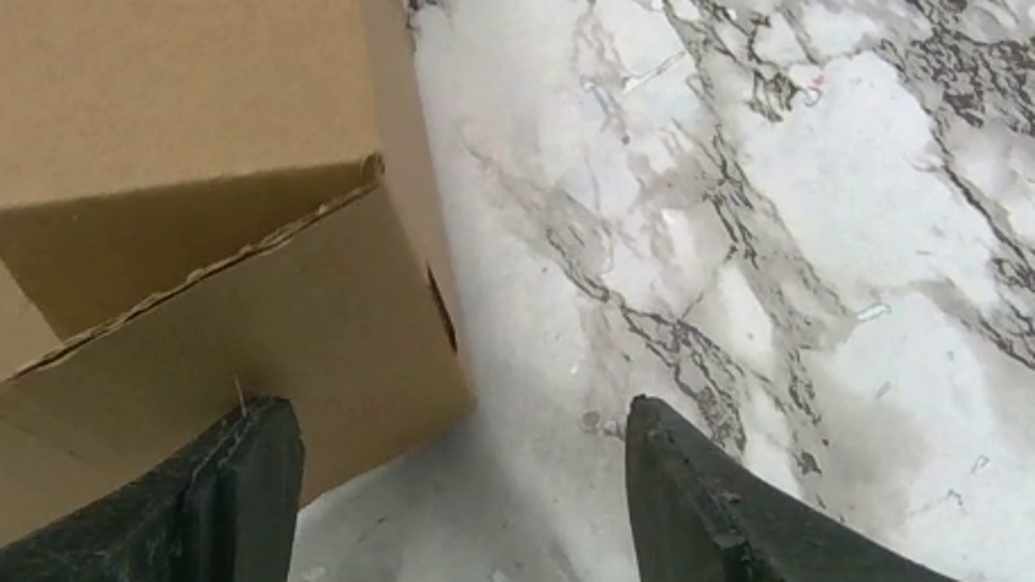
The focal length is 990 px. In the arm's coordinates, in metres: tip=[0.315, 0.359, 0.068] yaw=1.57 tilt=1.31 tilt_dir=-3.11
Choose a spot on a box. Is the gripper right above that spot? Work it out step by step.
Box: pixel (130, 123)
Going straight down, the gripper lands at: (504, 497)
Error right in the image ≈ -0.036 m
Error up in the image ≈ 0.029 m
Image right, in the arm's axes = (cos(yaw), sin(yaw)) = (cos(1.57), sin(1.57)) = (0.001, 1.000)
Image up, in the arm's axes = (-sin(yaw), cos(yaw)) = (-1.000, 0.001)
Move = error right × image right + error up × image up = -0.036 × (0.001, 1.000) + 0.029 × (-1.000, 0.001) = (-0.029, -0.036) m
Goal = tip + move = (0.315, 0.359) + (-0.029, -0.036) = (0.286, 0.323) m
Length of the move = √((-0.029)² + (-0.036)²) = 0.046 m
Lined up (within 0.02 m)? 0.046 ≥ 0.02, so no
